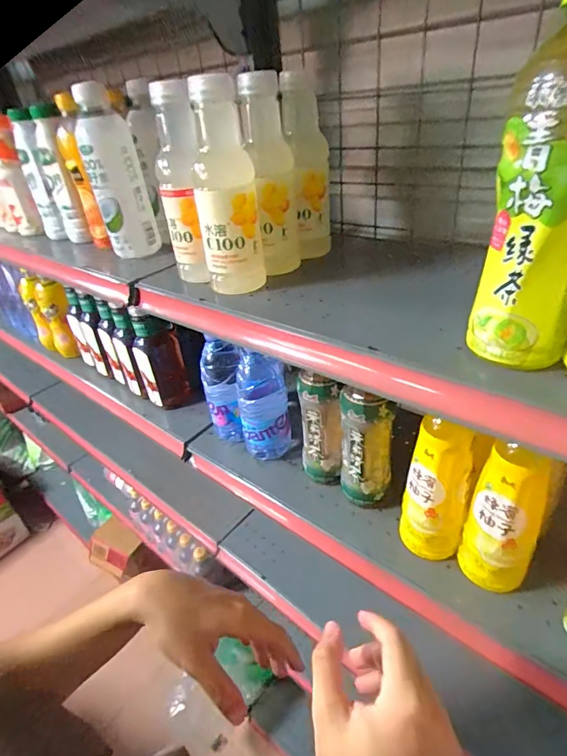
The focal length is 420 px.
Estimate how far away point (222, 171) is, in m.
0.41
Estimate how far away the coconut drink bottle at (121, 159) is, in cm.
58.3
